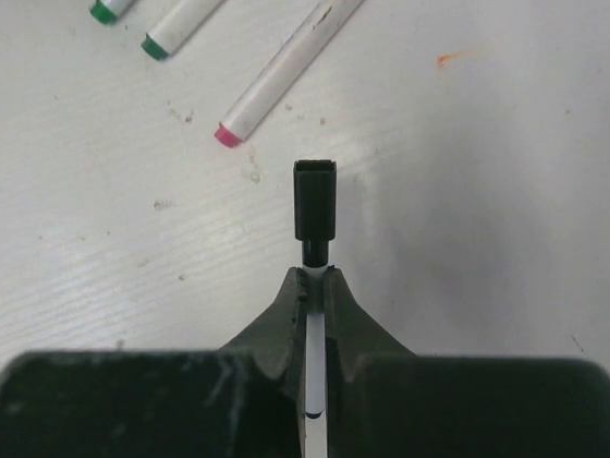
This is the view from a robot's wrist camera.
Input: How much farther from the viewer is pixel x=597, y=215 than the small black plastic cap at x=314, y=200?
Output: 0.038 m.
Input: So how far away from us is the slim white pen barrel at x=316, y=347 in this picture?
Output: 0.135 m.
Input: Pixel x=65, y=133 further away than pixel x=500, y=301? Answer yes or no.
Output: Yes.
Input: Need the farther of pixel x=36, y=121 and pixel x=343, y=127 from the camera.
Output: Pixel x=36, y=121.
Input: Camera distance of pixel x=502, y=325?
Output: 0.178 m.
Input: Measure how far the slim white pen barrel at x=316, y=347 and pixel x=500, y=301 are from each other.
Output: 0.091 m.
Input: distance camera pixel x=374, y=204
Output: 0.185 m.
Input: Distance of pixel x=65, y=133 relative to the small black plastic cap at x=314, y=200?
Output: 0.151 m.
